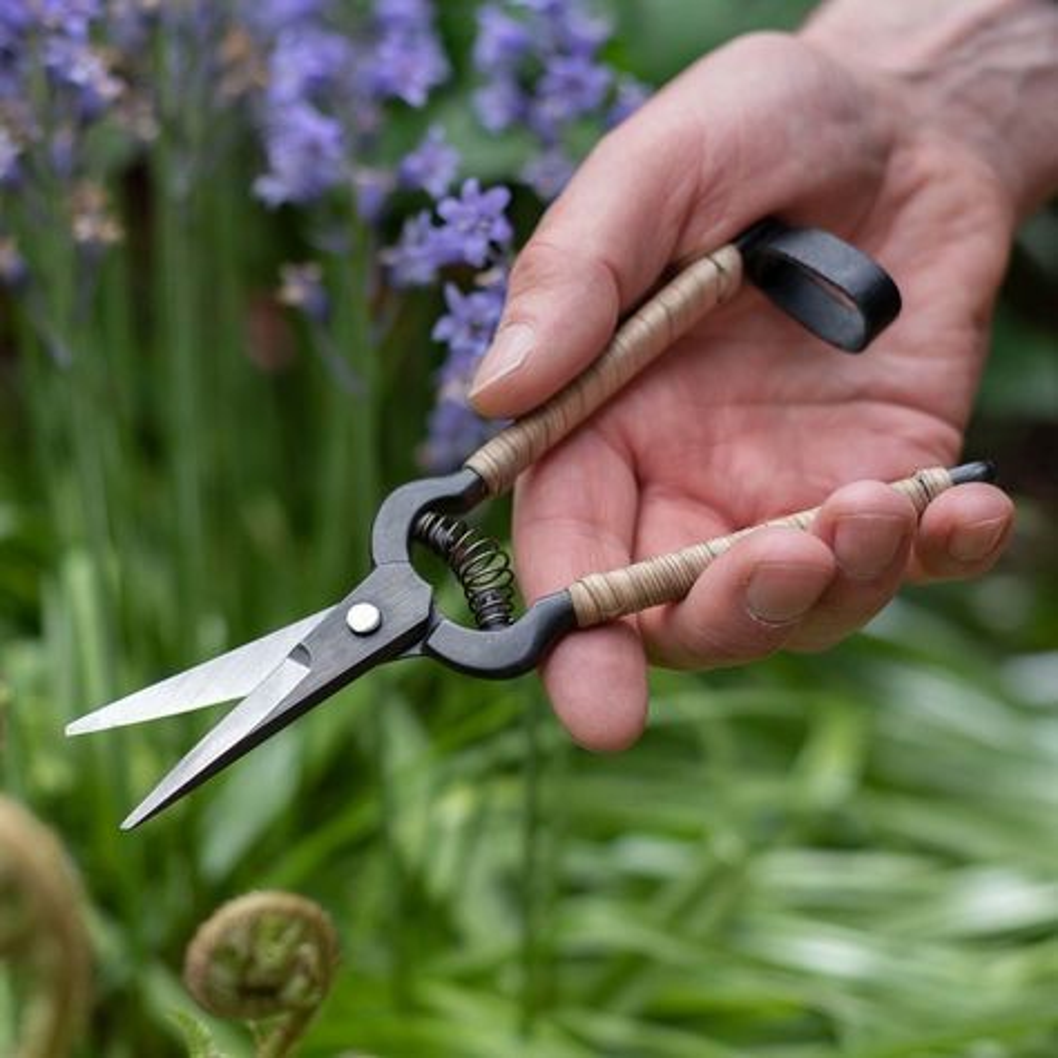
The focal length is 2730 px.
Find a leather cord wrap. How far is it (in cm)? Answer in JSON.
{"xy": [697, 556], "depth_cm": 53.3}
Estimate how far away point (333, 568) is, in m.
0.809
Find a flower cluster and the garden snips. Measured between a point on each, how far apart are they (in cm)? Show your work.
Flower cluster: pixel (465, 313), depth ≈ 59.0 cm
Garden snips: pixel (483, 563), depth ≈ 54.5 cm
Gap in the image plane ≈ 5.4 cm
Depth gap = 59.0 − 54.5 = 4.5 cm
Straight-line distance = √(gap in the image plane² + depth gap²) = √(5.4² + 4.5²) = 7.0 cm
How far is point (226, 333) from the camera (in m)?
0.822
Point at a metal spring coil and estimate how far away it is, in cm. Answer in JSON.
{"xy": [472, 565], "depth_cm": 54.0}
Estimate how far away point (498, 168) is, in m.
0.827
